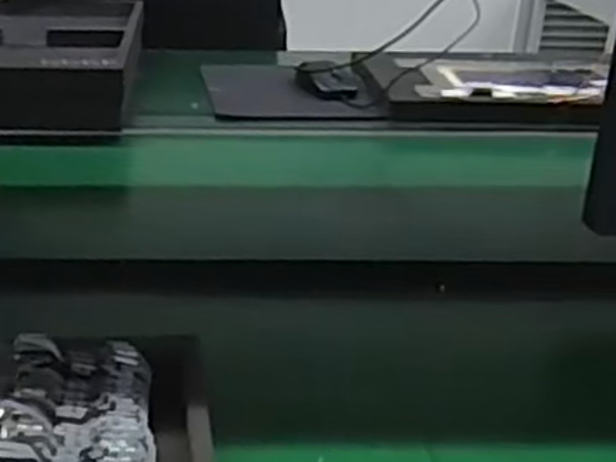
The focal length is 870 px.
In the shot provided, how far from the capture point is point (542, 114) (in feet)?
3.59

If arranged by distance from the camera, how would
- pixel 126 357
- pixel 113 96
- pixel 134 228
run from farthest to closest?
pixel 134 228 → pixel 113 96 → pixel 126 357

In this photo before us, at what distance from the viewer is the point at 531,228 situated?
961 mm

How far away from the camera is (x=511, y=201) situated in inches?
38.05

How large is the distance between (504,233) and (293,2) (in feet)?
6.11

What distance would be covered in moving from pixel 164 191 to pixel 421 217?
297mm

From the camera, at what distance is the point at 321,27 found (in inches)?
105.87

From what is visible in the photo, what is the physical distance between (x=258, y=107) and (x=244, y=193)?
4.06 inches

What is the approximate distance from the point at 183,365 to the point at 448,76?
27.81 inches

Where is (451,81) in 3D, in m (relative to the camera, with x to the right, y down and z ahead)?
(0.173, -0.185, 1.112)

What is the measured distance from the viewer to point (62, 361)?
523 mm

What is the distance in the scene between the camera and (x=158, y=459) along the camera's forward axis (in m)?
0.49

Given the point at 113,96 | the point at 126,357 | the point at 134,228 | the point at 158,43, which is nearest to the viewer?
the point at 126,357

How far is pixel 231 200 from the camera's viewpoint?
1046 millimetres

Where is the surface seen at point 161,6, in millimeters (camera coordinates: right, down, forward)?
(-220, -341, 1291)

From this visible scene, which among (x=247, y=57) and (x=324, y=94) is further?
(x=247, y=57)

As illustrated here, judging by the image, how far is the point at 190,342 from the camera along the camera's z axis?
56.4cm

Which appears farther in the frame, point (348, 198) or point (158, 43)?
point (158, 43)

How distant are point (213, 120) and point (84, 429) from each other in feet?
1.92

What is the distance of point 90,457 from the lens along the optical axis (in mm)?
461

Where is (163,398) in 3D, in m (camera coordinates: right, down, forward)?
(-0.086, 0.098, 0.517)

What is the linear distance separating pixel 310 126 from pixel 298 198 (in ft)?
0.28

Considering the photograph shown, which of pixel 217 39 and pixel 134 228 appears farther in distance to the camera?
pixel 217 39
